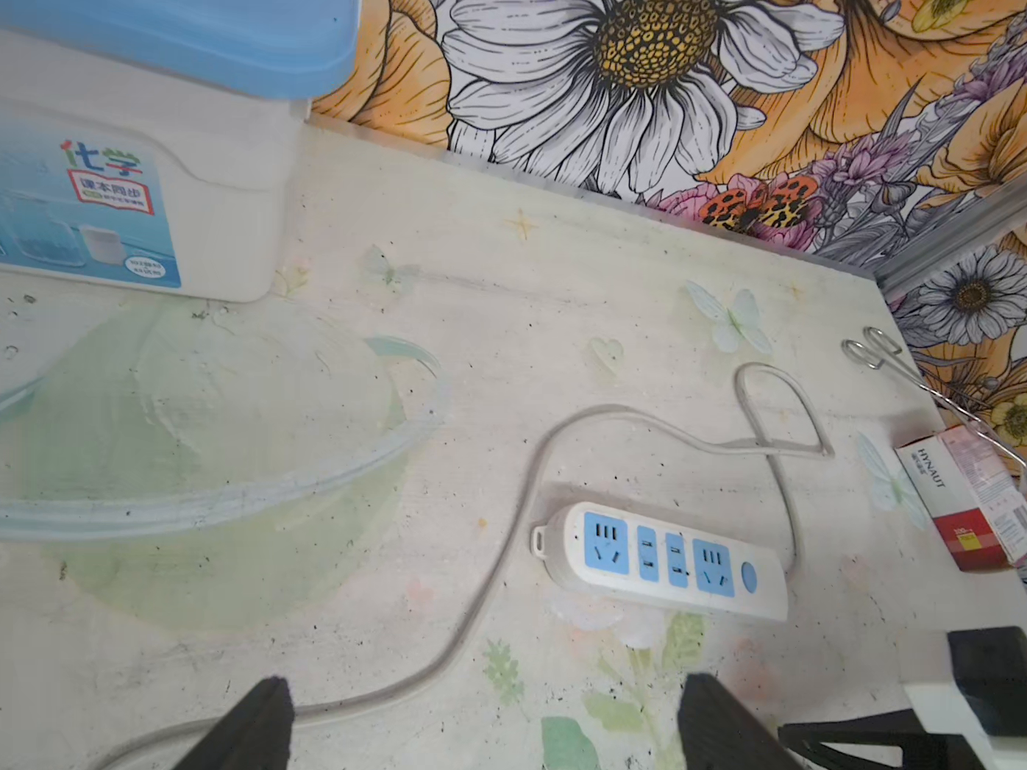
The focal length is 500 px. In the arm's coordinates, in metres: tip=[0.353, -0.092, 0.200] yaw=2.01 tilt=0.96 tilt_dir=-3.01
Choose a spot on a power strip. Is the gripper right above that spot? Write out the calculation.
Power strip: pixel (613, 553)
Where the gripper would land: (347, 684)
Gap right in the picture ≈ 0.159 m
Gap up in the picture ≈ 0.070 m
Picture right, in the arm's axes = (cos(yaw), sin(yaw)) = (cos(2.01), sin(2.01)) = (-0.425, 0.905)
Picture up, in the arm's axes = (-sin(yaw), cos(yaw)) = (-0.905, -0.425)
Move = gap right * picture right + gap up * picture up = 0.159 * (-0.425, 0.905) + 0.070 * (-0.905, -0.425) = (-0.131, 0.114) m
New position = tip + move = (0.353, -0.092) + (-0.131, 0.114) = (0.222, 0.022) m
Distance to move = sqrt((-0.131)^2 + 0.114^2) = 0.174 m
Lined up (within 0.02 m)? 0.174 >= 0.02, so no
